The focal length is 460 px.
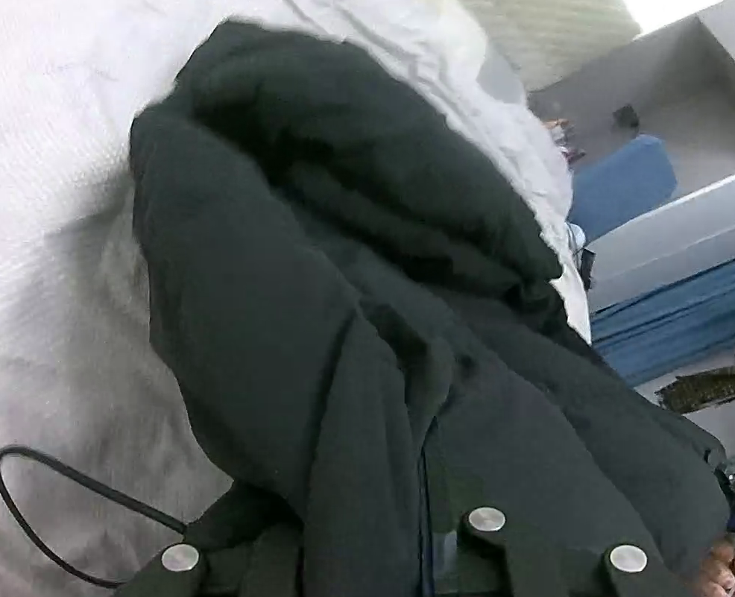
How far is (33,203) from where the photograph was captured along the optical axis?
26.8cm

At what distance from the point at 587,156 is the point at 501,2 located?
82.1cm

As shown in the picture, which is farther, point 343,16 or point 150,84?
point 343,16

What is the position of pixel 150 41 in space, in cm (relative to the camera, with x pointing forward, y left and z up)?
(38.3, 22.9, 26.5)

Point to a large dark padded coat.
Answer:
(354, 270)

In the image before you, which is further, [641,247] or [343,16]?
[641,247]

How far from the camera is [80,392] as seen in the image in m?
0.25

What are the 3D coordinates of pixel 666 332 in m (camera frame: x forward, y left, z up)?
(1.950, -1.495, -0.164)

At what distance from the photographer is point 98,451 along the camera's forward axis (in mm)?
250

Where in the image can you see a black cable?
[98, 487]

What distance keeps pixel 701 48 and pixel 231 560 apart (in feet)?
6.28

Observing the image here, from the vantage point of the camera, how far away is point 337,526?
2.93 inches

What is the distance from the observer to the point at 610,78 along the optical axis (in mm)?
1388

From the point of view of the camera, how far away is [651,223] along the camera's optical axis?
58.68 inches

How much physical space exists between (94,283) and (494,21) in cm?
137.4

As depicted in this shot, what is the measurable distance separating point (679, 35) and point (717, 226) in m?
0.81

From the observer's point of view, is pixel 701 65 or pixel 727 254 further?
pixel 727 254

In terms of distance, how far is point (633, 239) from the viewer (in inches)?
62.54

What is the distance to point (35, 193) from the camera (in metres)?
0.27
